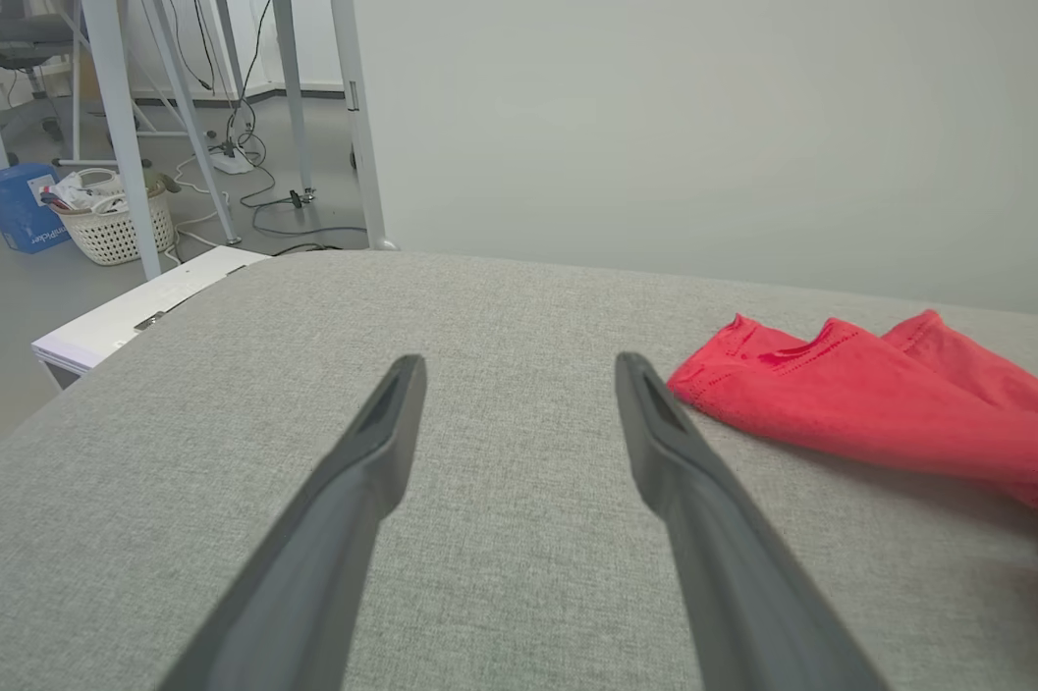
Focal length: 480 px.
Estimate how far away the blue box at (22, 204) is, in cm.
117.9
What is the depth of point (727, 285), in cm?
38.2
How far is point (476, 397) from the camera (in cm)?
26.0
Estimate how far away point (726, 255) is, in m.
0.60
